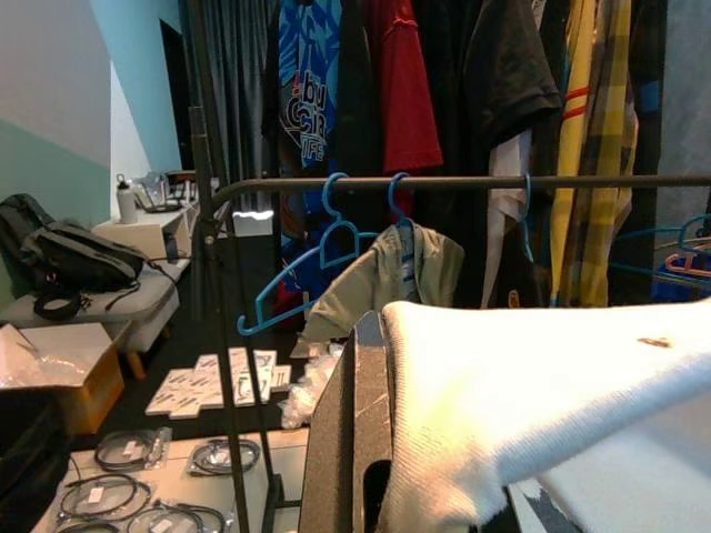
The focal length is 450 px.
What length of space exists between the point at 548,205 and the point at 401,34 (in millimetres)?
349

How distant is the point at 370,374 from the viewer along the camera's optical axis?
79 millimetres

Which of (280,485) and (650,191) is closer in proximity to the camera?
(650,191)

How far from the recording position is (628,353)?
0.073 m

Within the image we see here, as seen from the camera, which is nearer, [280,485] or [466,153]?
[466,153]

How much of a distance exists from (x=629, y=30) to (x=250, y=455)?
1.292 metres

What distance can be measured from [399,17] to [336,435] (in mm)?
691

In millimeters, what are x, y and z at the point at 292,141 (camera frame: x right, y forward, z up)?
(-117, 784, 214)

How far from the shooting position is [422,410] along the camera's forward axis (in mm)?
68

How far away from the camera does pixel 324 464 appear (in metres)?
0.068

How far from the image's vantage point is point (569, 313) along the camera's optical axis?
9.3 centimetres

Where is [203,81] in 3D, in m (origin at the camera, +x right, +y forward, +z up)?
(-0.245, 0.704, 0.287)

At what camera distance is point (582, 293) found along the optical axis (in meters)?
0.744

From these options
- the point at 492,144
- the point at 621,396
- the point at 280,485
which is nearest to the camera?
the point at 621,396

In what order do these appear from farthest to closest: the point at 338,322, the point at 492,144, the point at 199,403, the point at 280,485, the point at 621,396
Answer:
1. the point at 199,403
2. the point at 280,485
3. the point at 492,144
4. the point at 338,322
5. the point at 621,396

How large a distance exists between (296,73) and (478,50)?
0.964 feet

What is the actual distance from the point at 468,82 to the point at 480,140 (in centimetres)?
8.9

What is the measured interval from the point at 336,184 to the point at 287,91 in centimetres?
26.6

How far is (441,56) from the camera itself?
702 mm

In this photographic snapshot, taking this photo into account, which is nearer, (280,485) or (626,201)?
(626,201)

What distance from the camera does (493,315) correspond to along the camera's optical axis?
0.094m

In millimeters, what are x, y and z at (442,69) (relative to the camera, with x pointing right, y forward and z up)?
(130, 704, 306)

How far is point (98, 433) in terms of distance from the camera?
1364 millimetres
